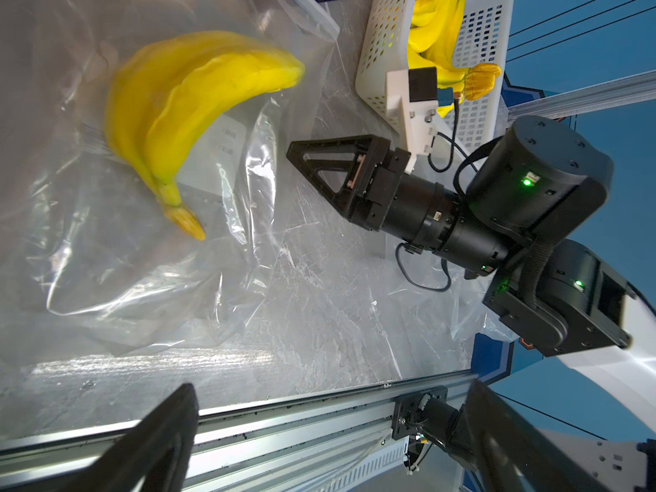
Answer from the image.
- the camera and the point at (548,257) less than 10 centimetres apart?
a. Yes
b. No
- b. No
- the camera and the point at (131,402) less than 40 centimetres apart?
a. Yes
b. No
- a. Yes
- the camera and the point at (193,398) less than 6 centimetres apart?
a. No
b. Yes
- a. No
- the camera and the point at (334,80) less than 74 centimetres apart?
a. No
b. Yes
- b. Yes
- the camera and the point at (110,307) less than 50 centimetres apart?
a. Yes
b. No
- a. Yes
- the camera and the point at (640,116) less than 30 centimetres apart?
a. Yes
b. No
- b. No
